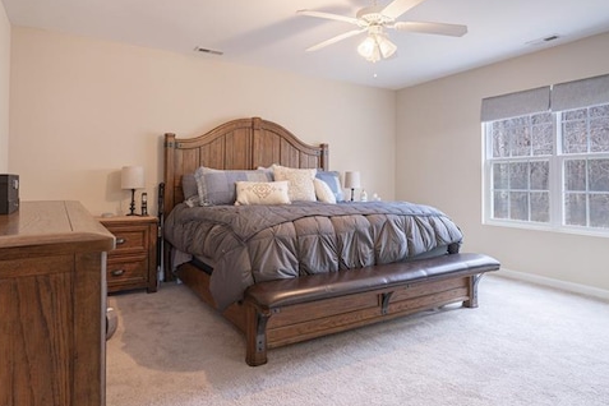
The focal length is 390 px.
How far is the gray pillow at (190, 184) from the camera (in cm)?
396.9
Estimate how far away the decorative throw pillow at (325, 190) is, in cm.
415.2
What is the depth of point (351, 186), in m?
5.06
